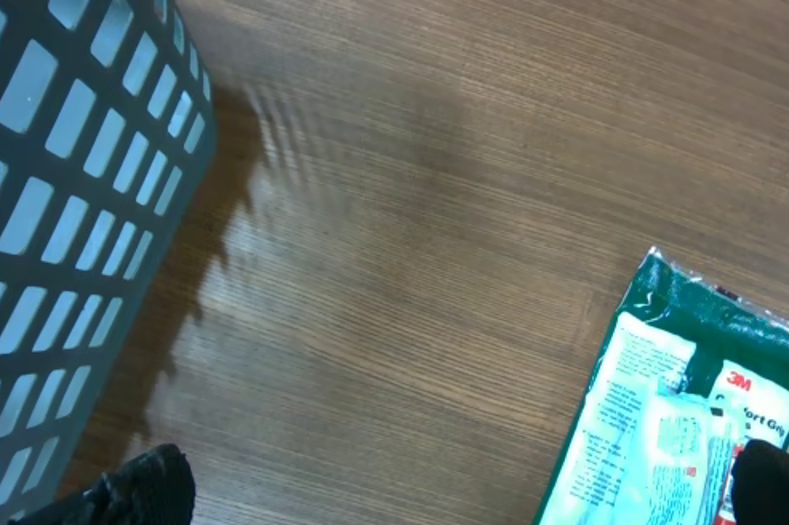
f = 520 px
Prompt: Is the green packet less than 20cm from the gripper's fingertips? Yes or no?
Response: no

